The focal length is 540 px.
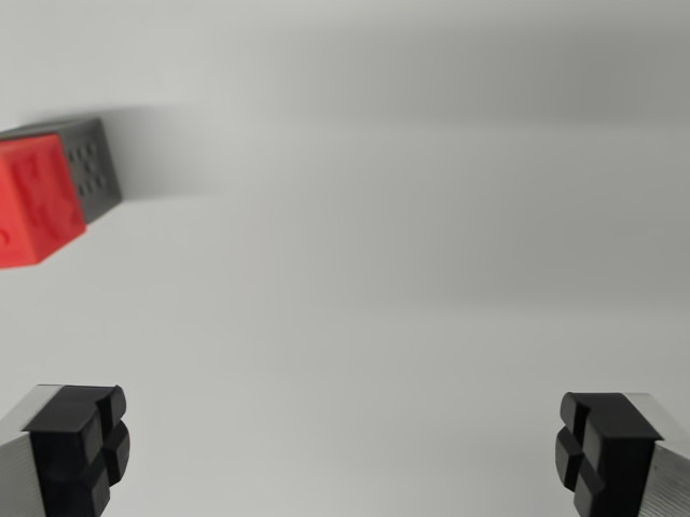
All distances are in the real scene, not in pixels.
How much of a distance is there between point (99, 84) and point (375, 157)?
174 millimetres

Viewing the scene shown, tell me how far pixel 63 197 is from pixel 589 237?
319 millimetres

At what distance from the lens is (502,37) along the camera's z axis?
1.061 feet

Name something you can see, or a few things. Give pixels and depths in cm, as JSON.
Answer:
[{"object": "grey cube", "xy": [95, 169], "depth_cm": 33.2}, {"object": "plain white table", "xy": [388, 259], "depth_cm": 37.1}, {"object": "red cube", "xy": [35, 201], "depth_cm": 26.6}]

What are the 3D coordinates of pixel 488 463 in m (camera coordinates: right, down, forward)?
(0.106, 0.159, 0.428)

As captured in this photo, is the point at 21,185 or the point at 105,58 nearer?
the point at 21,185

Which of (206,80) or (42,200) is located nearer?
(42,200)

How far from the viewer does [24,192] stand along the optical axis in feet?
0.847

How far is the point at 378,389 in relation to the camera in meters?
0.406

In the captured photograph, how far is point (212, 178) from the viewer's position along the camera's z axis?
0.354m

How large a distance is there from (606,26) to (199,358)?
0.341 meters

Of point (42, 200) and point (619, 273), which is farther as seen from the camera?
point (619, 273)

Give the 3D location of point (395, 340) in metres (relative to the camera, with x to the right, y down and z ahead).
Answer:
(0.030, 0.058, 0.392)

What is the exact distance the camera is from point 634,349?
1.288 feet

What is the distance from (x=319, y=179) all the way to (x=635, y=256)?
21.8 cm

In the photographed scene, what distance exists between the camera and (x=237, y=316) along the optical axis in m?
0.387

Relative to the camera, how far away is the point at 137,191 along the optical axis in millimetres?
357

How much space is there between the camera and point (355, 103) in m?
0.337
